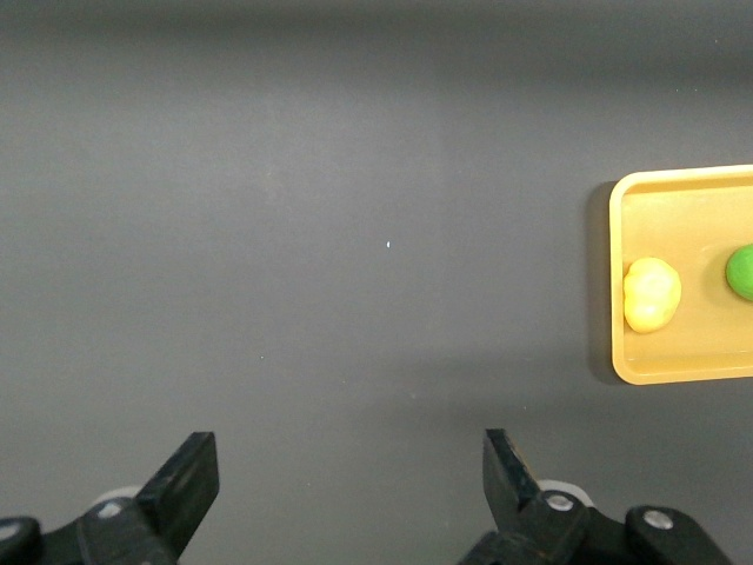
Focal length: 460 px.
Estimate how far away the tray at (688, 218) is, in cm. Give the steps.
True span ≈ 26.2 cm
Opposite edges: (680, 170), (684, 380)
Span in the image = sqrt((684 - 680)^2 + (380 - 170)^2) = 210 px
Depth = focal length * true span / span in the image = 460 * 26.2 / 210 = 57.4 cm
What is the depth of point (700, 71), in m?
0.563
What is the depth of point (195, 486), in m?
0.134
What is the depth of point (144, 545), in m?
0.086
